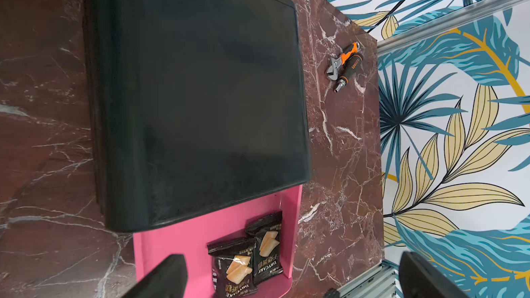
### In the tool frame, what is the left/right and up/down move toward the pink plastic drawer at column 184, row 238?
10.4 centimetres to the left; 9.5 centimetres down.

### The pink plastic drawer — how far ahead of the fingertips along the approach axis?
Approximately 9.1 centimetres.

